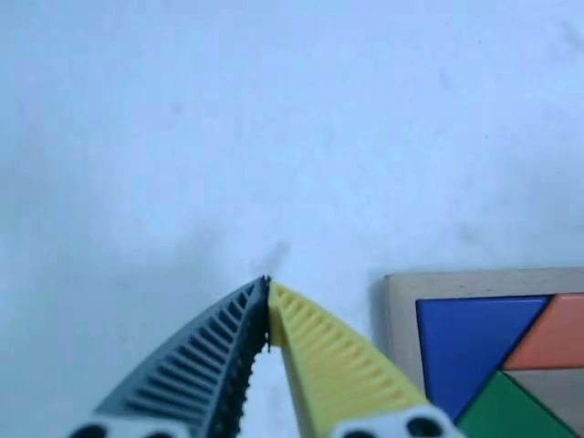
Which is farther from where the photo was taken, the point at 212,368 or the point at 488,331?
the point at 488,331

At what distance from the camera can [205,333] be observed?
0.10 m

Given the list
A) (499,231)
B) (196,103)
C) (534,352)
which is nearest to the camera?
(534,352)

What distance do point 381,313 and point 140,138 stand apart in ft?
0.41

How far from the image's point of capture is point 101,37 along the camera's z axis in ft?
0.65

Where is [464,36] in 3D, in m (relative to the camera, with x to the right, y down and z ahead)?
(0.080, -0.085, 0.192)

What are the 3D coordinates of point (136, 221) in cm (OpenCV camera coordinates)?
(-6.4, 0.0, 17.1)

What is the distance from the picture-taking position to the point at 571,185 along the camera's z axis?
170 millimetres

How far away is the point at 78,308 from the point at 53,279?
1.7cm

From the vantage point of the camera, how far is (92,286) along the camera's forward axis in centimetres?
16.4

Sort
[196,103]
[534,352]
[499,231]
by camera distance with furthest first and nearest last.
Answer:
[196,103] > [499,231] > [534,352]

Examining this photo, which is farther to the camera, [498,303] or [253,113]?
[253,113]

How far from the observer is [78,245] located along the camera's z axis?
16.9cm

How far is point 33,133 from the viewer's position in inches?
7.25

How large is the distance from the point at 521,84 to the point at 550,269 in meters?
0.09

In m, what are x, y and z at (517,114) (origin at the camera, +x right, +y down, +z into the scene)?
(0.098, -0.046, 0.180)

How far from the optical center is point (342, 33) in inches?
7.66

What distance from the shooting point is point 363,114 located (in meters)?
0.18

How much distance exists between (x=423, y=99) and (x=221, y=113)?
0.09 m

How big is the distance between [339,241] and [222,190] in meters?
0.05

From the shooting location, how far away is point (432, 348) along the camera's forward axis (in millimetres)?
146

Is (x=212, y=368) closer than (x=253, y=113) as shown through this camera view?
Yes
